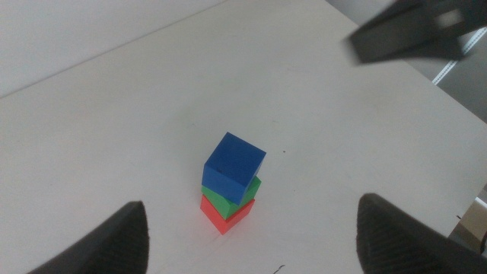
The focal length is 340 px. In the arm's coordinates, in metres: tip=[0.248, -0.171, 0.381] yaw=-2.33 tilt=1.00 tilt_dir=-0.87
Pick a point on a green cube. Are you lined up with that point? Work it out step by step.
Green cube: pixel (225, 206)
Going straight down, the gripper lands: below the picture
Error right in the picture ≈ 0.016 m
Error up in the picture ≈ 0.125 m
Picture right, in the arm's axes = (cos(yaw), sin(yaw)) = (cos(-2.33), sin(-2.33)) = (-0.688, -0.725)
Picture up, in the arm's axes = (-sin(yaw), cos(yaw)) = (0.725, -0.688)
Move = error right × picture right + error up × picture up = 0.016 × (-0.688, -0.725) + 0.125 × (0.725, -0.688) = (0.080, -0.098) m
Goal = tip + move = (0.248, -0.171) + (0.080, -0.098) = (0.328, -0.269) m
Distance to move = √(0.080² + (-0.098)²) = 0.127 m
Lined up (within 0.02 m)? 0.127 ≥ 0.02, so no
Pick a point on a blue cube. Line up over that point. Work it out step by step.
Blue cube: pixel (233, 162)
Going straight down, the gripper lands: below the picture
Error right in the picture ≈ 0.018 m
Error up in the picture ≈ 0.151 m
Picture right, in the arm's axes = (cos(yaw), sin(yaw)) = (cos(-2.33), sin(-2.33)) = (-0.688, -0.725)
Picture up, in the arm's axes = (-sin(yaw), cos(yaw)) = (0.725, -0.688)
Move = error right × picture right + error up × picture up = 0.018 × (-0.688, -0.725) + 0.151 × (0.725, -0.688) = (0.097, -0.117) m
Goal = tip + move = (0.248, -0.171) + (0.097, -0.117) = (0.345, -0.288) m
Distance to move = √(0.097² + (-0.117)²) = 0.152 m
Lined up before moving (within 0.02 m)? 0.152 ≥ 0.02, so no
